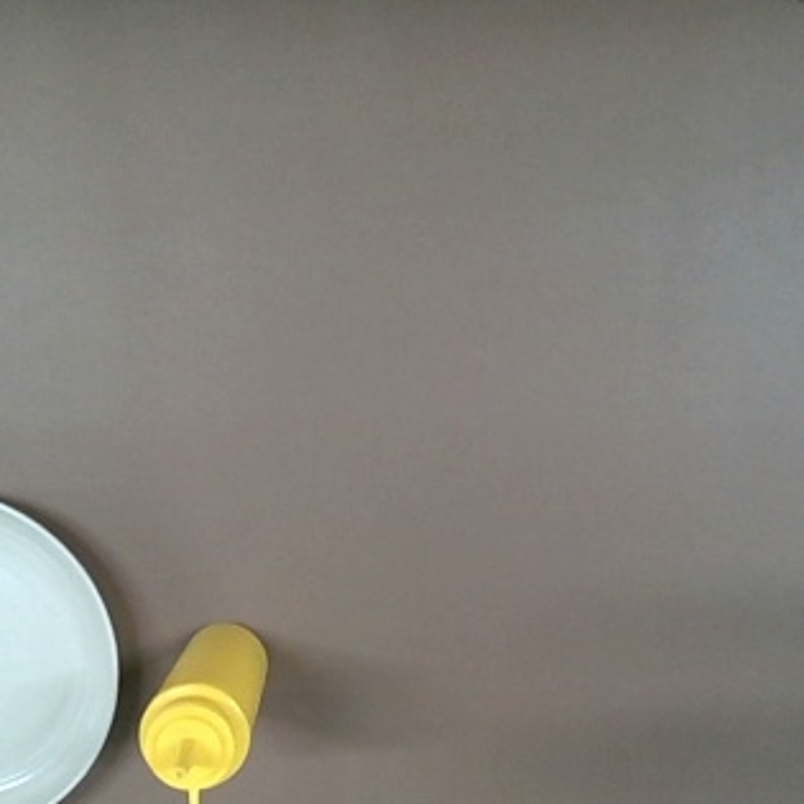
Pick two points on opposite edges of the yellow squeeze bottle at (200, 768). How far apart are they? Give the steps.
Physical size ≈ 3.9 cm
Endpoints: (144, 757), (234, 775)
Size in the image = √((234 - 144)² + (775 - 757)²) = 92 px
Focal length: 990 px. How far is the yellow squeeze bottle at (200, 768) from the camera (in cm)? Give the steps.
Distance = focal length · physical size / size in the image = 990 · 3.9 / 92 = 42.0 cm
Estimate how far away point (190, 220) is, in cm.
52.9
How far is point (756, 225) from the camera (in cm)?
52.9
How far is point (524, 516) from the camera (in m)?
0.55
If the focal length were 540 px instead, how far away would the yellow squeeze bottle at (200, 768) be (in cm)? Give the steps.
Distance = focal length · physical size / size in the image = 540 · 3.9 / 92 = 22.9 cm
